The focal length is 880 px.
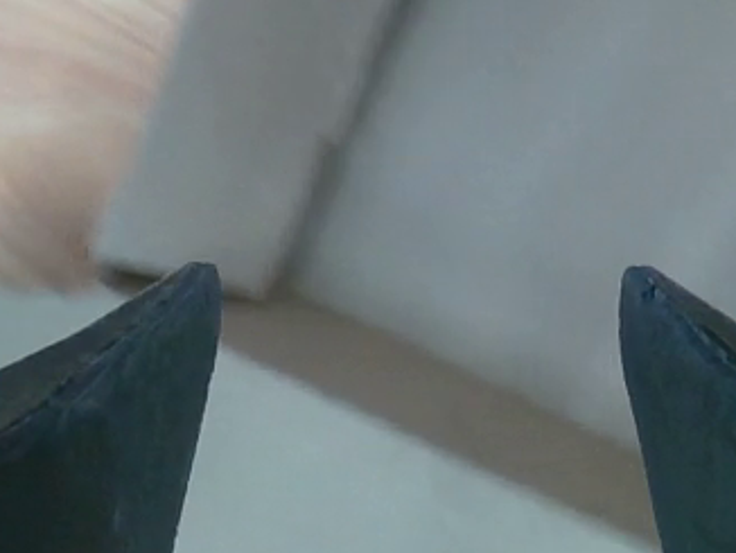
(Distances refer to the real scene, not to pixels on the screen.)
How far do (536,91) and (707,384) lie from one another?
0.217 m

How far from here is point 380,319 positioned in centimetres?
32.8

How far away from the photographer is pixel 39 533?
0.086 metres

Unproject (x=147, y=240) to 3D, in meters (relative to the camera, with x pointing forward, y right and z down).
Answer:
(0.282, -0.069, -0.012)

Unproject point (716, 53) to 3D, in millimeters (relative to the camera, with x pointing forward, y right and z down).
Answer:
(289, 121, -77)

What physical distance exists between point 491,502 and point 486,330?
0.224 feet

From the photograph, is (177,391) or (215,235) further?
(215,235)

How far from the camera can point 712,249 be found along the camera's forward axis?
11.82 inches

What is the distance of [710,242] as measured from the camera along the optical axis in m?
0.300

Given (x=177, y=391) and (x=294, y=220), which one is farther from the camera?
(x=294, y=220)

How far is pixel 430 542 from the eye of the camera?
0.912 ft

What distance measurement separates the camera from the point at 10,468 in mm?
80

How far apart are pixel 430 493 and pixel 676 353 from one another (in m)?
0.170

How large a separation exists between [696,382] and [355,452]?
0.181m

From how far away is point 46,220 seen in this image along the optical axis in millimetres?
350

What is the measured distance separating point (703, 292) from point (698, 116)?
0.062 m

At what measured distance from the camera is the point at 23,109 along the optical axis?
34.5cm

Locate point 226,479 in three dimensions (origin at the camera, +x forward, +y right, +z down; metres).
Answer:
(0.291, -0.044, 0.063)

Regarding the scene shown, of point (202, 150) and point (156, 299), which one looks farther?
point (202, 150)

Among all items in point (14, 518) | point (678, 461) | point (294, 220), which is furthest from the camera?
point (294, 220)

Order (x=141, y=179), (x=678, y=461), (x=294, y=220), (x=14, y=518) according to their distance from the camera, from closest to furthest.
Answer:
(x=14, y=518), (x=678, y=461), (x=141, y=179), (x=294, y=220)

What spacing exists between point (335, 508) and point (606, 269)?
0.401 ft

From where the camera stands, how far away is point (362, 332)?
325 millimetres
